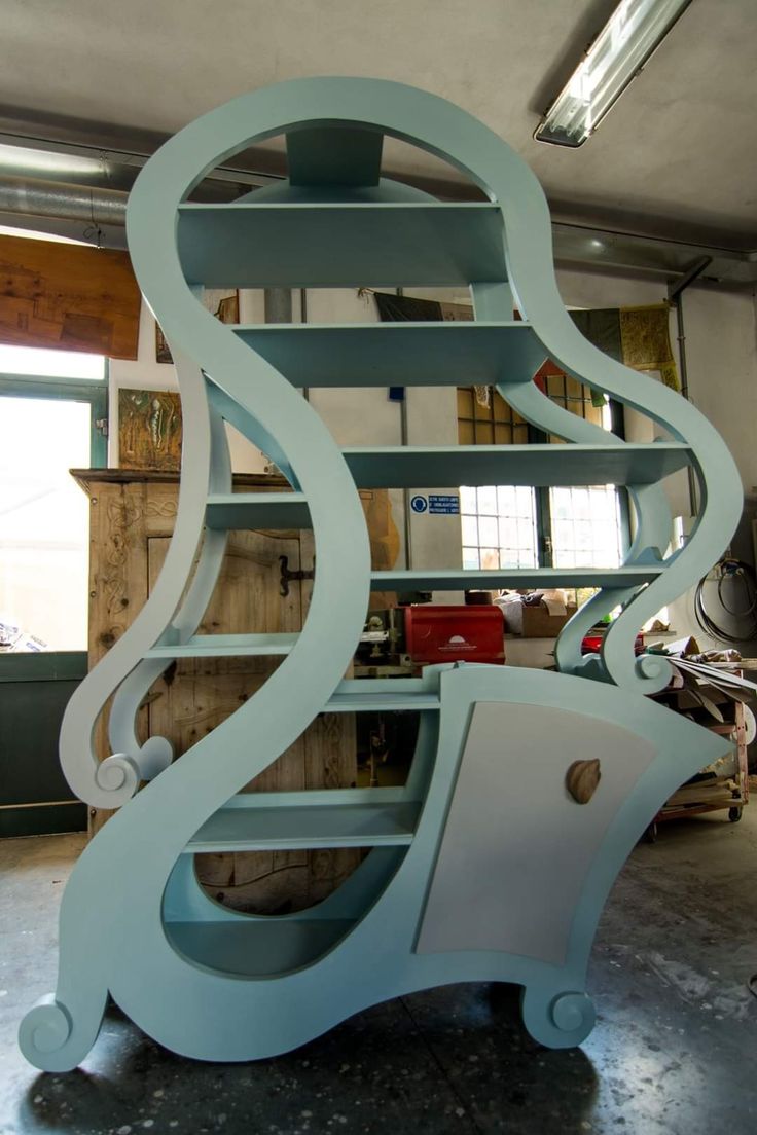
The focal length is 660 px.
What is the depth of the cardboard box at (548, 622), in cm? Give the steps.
Edge pixels: (523, 607), (577, 609)
True size ≈ 32.9 cm
Apparent size = √((577 - 523)² + (609 - 607)²) = 54 px
Depth = focal length · true size / apparent size = 660 · 32.9 / 54 = 402.1 cm
